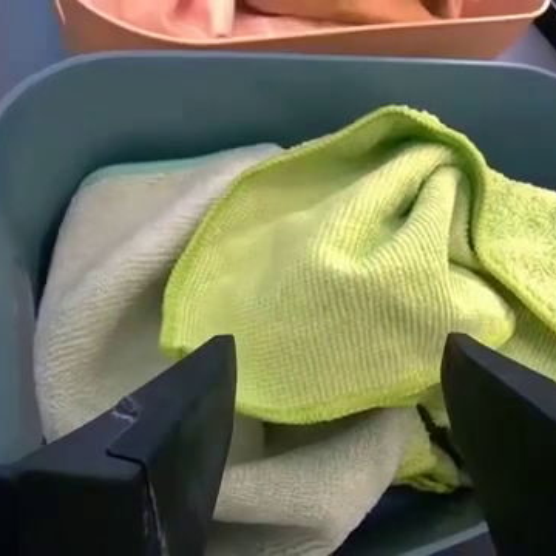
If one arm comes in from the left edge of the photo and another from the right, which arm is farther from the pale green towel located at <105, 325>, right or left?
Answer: right
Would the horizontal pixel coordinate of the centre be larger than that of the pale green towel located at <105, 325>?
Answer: yes
